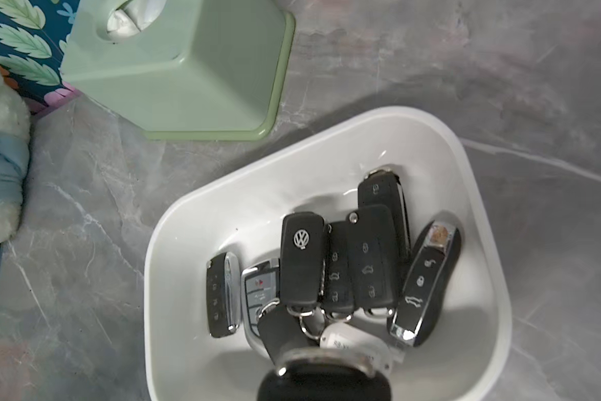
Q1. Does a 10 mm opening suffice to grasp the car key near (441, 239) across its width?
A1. No

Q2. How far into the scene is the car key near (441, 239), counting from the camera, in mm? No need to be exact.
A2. 223 mm

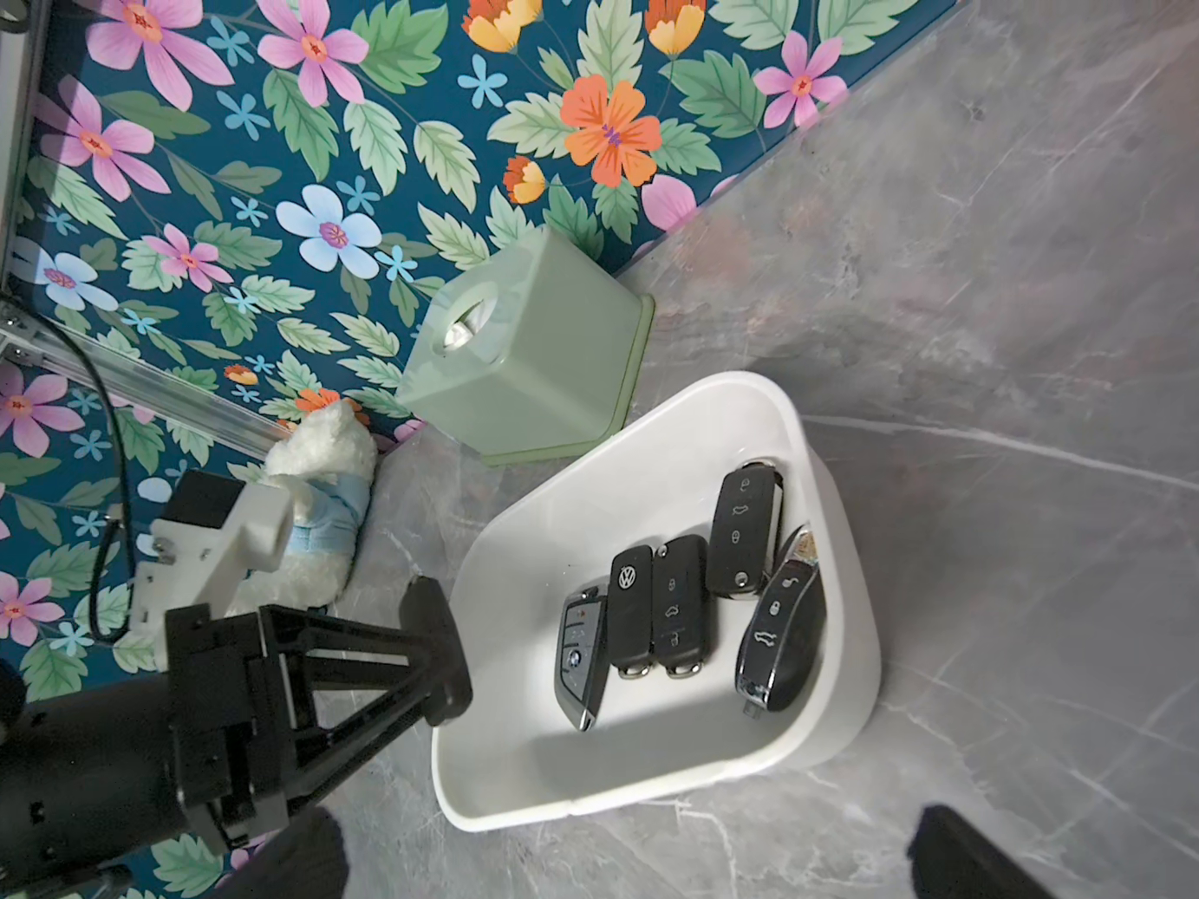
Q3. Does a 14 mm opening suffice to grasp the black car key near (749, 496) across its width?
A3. No

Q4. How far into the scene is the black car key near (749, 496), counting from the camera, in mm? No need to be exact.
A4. 288 mm

